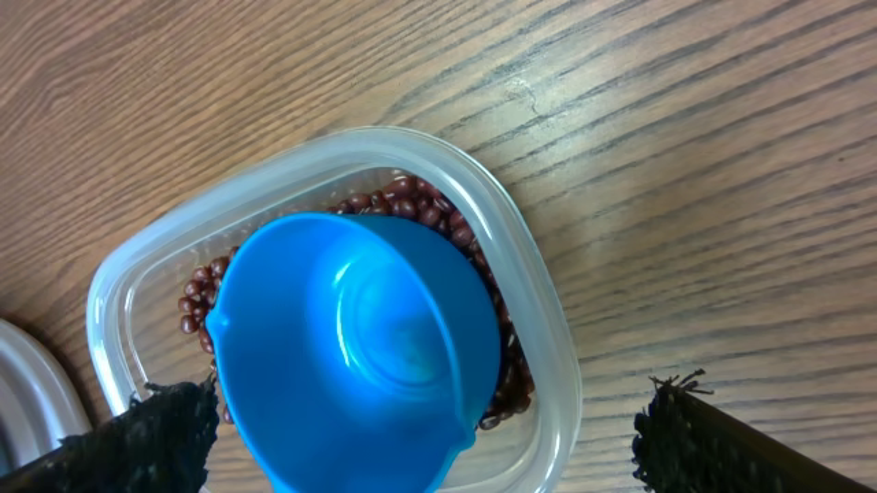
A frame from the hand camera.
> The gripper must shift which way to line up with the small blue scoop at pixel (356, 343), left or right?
The answer is left.
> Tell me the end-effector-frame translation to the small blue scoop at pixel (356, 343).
Shift 2.9 cm to the left, 3.2 cm down and 6.4 cm forward.
